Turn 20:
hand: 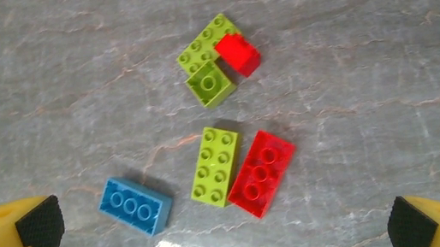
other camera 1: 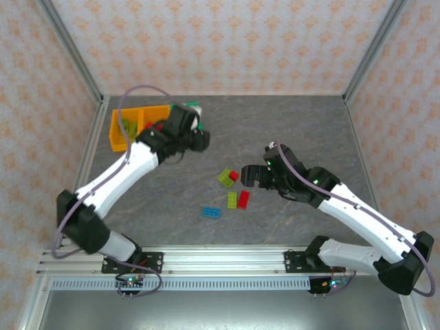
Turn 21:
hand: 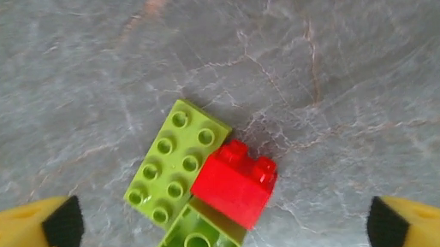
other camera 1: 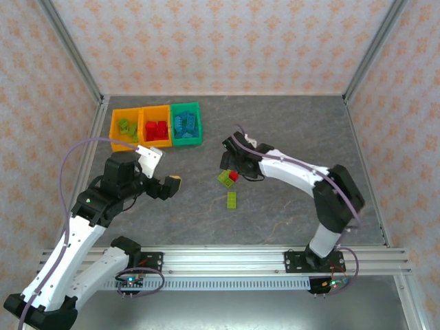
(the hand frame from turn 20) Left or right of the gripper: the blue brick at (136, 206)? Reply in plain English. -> My answer: left.
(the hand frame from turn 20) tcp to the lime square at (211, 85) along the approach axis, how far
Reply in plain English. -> 21.1 centimetres along the approach axis.
